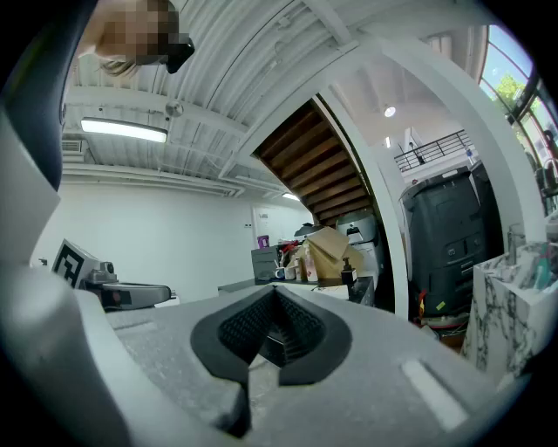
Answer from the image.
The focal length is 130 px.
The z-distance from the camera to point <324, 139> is 67.6 in.
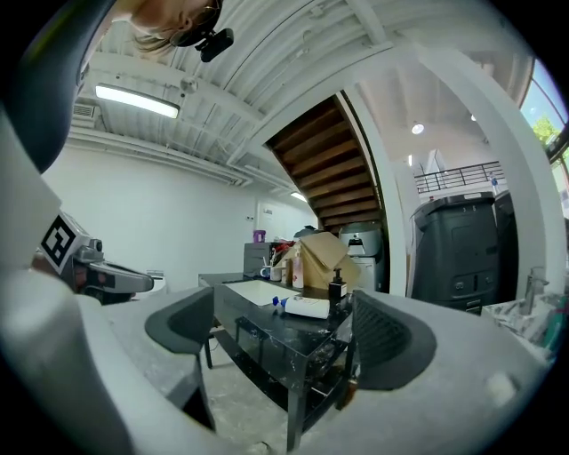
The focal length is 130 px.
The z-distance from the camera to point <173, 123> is 56.6 in.
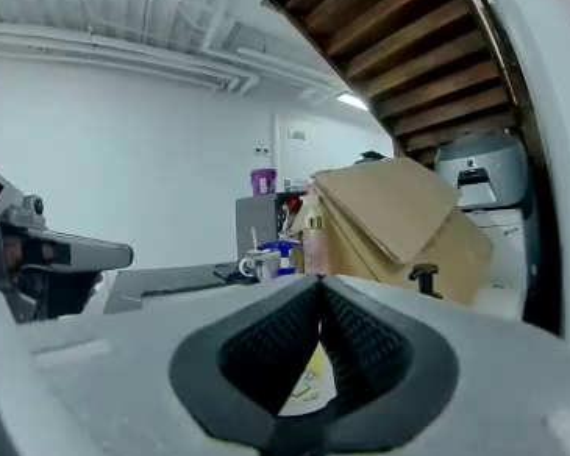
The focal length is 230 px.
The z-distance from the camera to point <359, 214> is 17.2 in.
